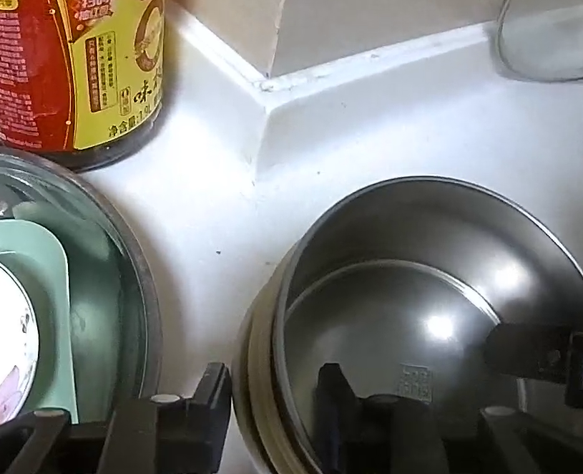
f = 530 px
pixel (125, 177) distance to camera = 29.3 cm
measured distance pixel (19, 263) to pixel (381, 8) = 24.0 cm
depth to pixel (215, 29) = 29.0 cm
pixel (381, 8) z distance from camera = 28.8 cm
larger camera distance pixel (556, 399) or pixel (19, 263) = Pixel (19, 263)
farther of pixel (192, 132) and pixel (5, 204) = Pixel (192, 132)
